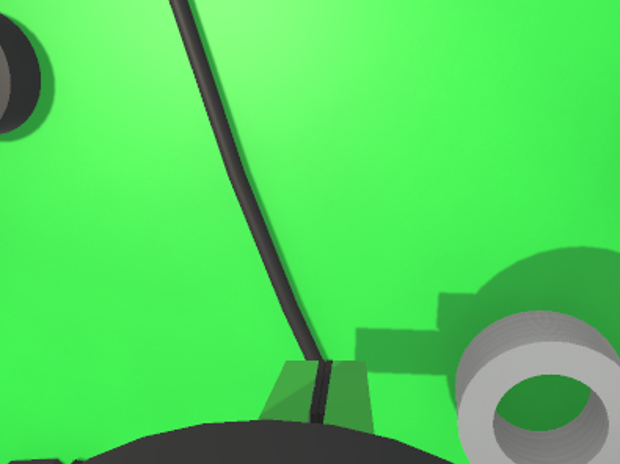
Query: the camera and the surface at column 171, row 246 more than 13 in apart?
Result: no
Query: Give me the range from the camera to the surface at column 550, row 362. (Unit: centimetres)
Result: 15.4 cm
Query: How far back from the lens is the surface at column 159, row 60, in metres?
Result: 0.171 m
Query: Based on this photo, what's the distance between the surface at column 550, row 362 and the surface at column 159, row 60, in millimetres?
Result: 142 mm
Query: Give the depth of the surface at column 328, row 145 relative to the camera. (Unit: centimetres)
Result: 16.8 cm
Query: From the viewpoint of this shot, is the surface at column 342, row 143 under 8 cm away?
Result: no
